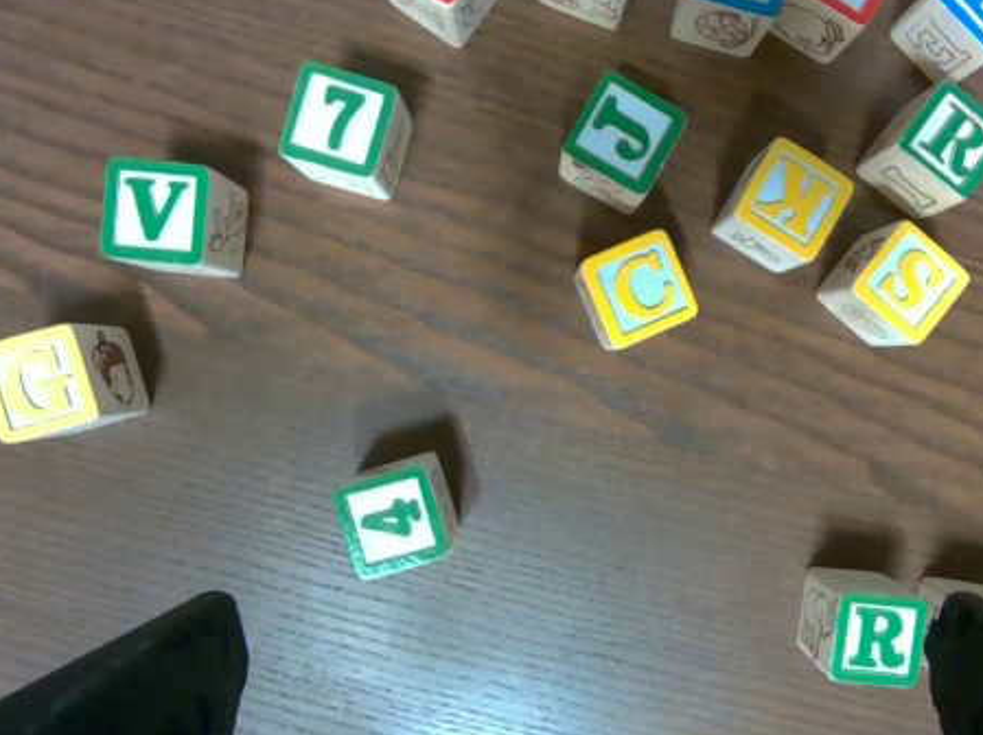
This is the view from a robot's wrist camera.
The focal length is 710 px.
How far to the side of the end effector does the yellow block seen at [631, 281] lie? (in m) right 0.017
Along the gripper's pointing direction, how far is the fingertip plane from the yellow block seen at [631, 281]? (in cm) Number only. 14.4
